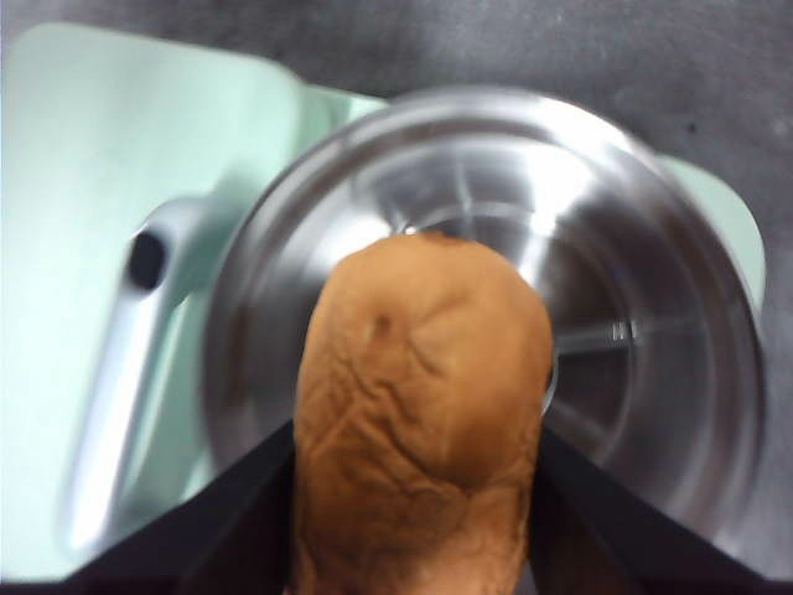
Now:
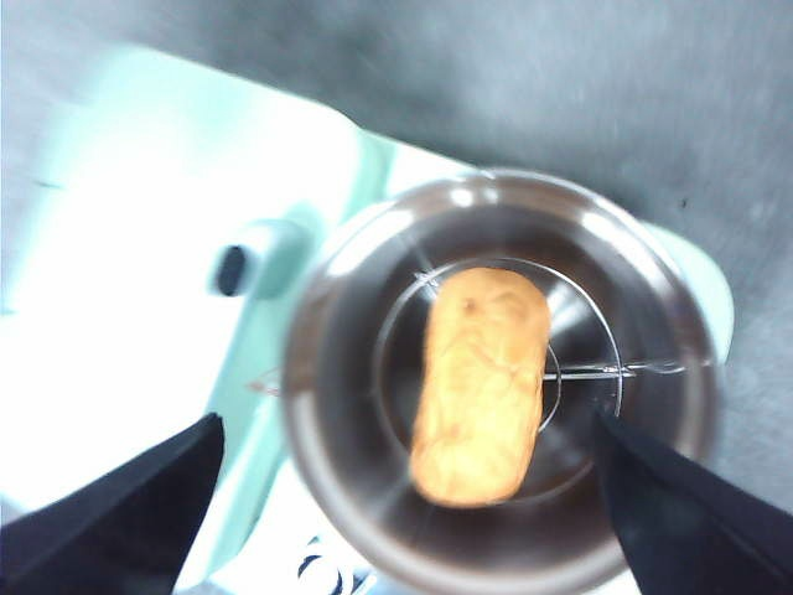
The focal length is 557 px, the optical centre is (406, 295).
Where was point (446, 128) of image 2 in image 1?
[409, 75]
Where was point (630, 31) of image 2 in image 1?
out of view
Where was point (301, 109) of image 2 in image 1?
[223, 63]
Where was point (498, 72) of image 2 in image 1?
[461, 3]
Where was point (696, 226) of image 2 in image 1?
[710, 154]
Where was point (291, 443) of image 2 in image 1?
hidden
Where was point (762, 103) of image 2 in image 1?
[772, 1]
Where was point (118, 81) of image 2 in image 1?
[21, 61]
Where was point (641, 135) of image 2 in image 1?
[634, 55]
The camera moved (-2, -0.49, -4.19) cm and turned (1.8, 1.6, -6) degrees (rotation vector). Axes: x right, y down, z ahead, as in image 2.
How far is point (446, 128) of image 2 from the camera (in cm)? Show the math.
In image 1: (409, 75)
Lens distortion: small
With the camera's turn undone = (409, 75) rotated by (-1.8, -1.6, 6) degrees = (415, 96)
Parallax in y = 96 - 128 = -32 px
Pixels from centre = 96 - 295 = -199 px
Depth = (focal length * move down - pixels from centre * move ahead) / parallax = (557 * (-0.49) - (-199) * (-4.19)) / (-32) = (-272.93 - 833.81) / (-32) = -1106.74 / (-32) = 34.6 cm
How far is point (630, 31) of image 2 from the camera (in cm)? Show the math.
In image 1: out of view, so can't triangulate
Depth by eye ~ 32.8 cm
